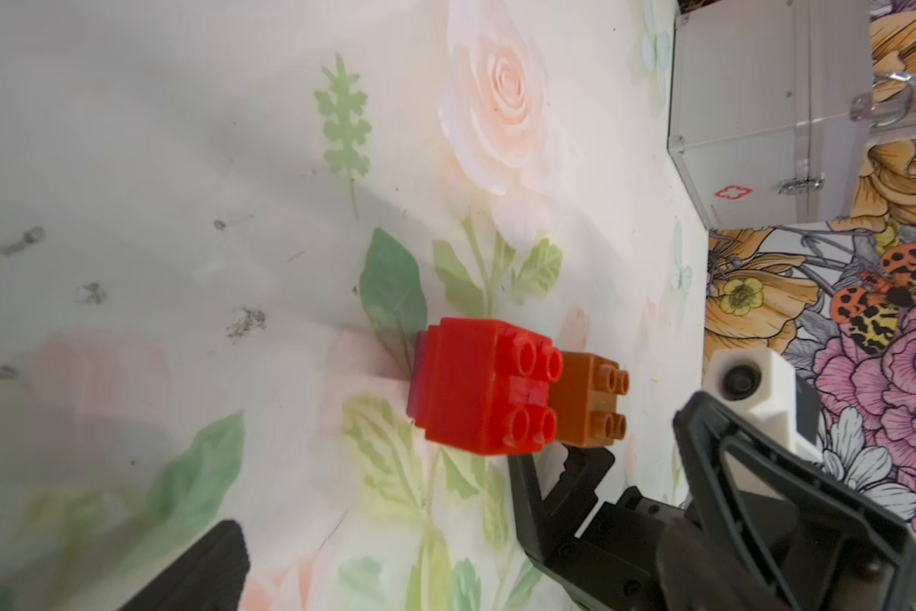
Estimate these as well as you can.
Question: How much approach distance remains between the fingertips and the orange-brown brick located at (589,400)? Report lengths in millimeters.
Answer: 69mm

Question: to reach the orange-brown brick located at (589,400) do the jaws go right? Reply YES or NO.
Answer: YES

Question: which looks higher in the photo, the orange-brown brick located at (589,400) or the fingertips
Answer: the orange-brown brick located at (589,400)

